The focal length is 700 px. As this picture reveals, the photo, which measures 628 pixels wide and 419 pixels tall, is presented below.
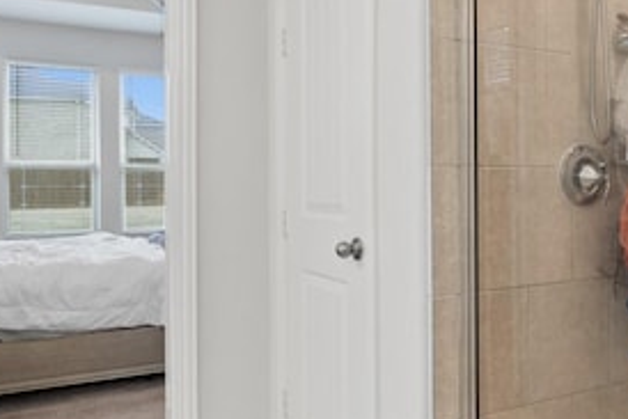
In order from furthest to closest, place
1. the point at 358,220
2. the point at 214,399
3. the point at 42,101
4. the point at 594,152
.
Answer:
the point at 42,101 → the point at 214,399 → the point at 358,220 → the point at 594,152

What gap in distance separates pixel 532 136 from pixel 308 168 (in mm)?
875

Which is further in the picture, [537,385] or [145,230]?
[145,230]

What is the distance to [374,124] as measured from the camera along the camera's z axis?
1.84m

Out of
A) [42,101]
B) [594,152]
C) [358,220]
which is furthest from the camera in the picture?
[42,101]

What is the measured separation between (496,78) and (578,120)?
23 cm

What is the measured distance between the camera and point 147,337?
4.01m

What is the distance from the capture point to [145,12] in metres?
6.22

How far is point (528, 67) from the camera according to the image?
160cm

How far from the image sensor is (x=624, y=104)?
55.4 inches

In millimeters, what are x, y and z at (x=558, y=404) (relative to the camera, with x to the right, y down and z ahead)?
(567, 451, 1563)

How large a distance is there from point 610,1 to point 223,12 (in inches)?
58.4

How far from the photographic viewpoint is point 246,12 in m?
2.58

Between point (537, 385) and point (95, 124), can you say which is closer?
point (537, 385)

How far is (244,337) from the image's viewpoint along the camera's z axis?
2598 mm

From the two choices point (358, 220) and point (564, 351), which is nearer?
point (564, 351)

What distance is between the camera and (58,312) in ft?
12.6

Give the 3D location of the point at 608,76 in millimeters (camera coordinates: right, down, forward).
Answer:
(638, -288, 1441)

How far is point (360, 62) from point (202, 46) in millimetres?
797

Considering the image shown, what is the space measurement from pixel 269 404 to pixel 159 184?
4.88 meters

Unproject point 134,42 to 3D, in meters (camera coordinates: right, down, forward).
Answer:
(-1.68, -1.60, 6.98)

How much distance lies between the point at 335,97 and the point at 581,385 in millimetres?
1072

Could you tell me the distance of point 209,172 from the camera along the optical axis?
2.54 m
